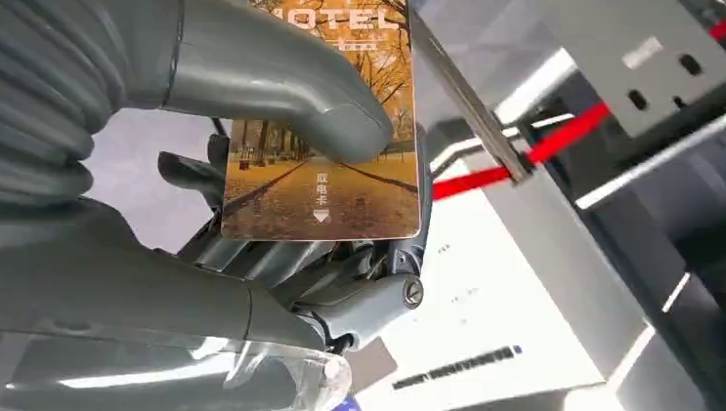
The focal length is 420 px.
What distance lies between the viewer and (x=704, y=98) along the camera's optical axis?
0.722m

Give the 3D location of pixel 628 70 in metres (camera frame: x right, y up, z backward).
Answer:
(0.529, 0.269, -0.808)

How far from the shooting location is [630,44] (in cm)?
80.6

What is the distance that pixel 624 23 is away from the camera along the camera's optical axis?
811 millimetres

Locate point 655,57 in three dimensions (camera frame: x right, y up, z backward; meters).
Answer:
(0.562, 0.286, -0.778)

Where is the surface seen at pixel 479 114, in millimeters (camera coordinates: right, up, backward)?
(362, 283, -1294)

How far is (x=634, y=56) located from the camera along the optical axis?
31.54 inches

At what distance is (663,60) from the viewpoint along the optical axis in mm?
768

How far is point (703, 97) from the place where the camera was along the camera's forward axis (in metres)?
0.724

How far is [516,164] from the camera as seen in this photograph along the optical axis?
124.3 cm

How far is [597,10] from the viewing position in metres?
0.845

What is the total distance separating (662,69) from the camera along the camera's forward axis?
30.29 inches
